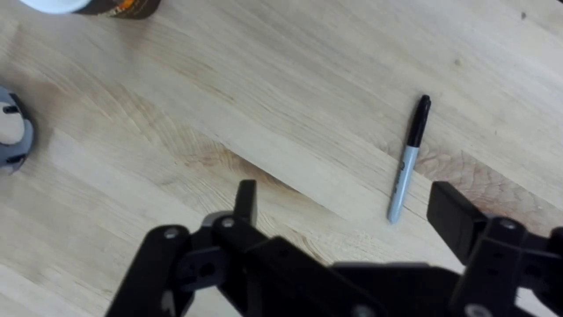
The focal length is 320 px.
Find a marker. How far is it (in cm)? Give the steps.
Position in the image: (423, 108)
Endpoints: (391, 223), (426, 95)
Apparent size = √((426 - 391)² + (223 - 95)²) = 133 px
True size ≈ 13.6 cm
Distance = focal length × true size / apparent size = 320 × 13.6 / 133 = 32.7 cm
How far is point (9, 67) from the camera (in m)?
0.36
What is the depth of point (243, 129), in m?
0.35
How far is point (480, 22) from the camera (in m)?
0.30
